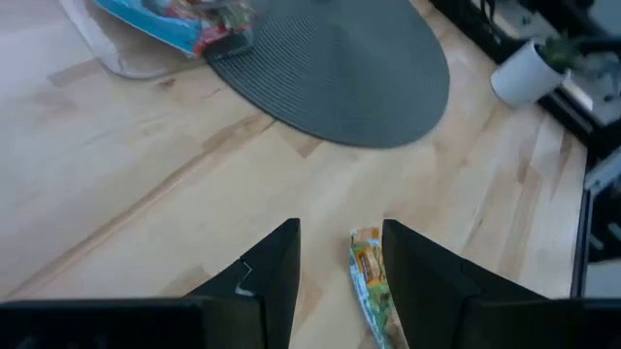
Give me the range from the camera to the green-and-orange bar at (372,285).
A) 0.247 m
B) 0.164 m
A
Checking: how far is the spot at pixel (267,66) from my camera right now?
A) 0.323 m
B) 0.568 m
A
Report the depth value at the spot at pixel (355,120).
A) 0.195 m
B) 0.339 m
B
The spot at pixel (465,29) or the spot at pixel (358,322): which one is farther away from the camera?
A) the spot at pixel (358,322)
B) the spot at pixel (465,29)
B
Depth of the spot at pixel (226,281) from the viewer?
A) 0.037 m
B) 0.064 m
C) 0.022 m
B
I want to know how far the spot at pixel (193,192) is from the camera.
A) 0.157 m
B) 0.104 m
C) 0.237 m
C
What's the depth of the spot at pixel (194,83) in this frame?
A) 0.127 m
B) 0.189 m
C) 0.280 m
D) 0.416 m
C
